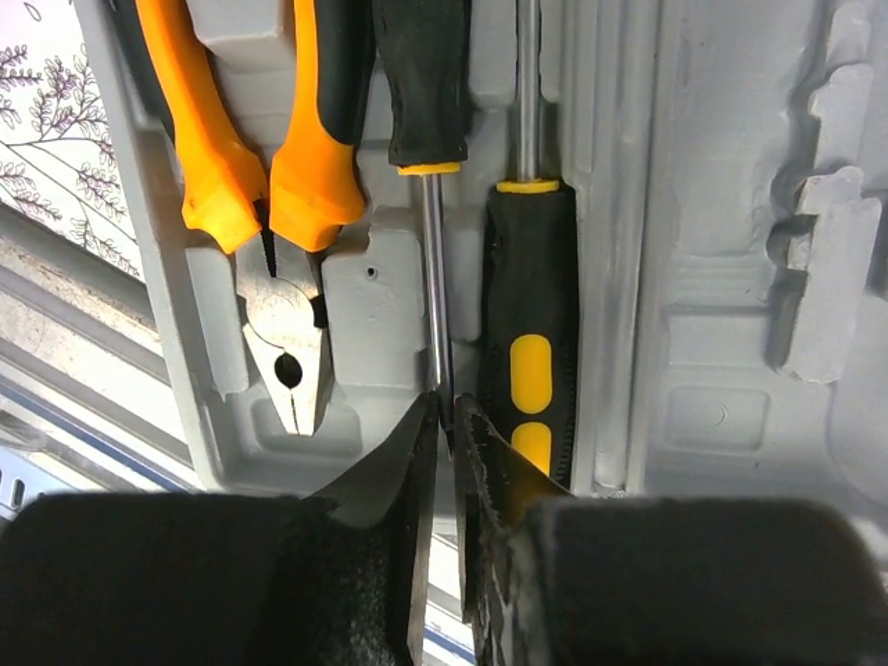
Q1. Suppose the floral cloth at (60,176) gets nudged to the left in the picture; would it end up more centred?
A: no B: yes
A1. A

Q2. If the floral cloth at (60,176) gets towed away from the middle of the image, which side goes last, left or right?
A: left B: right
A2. B

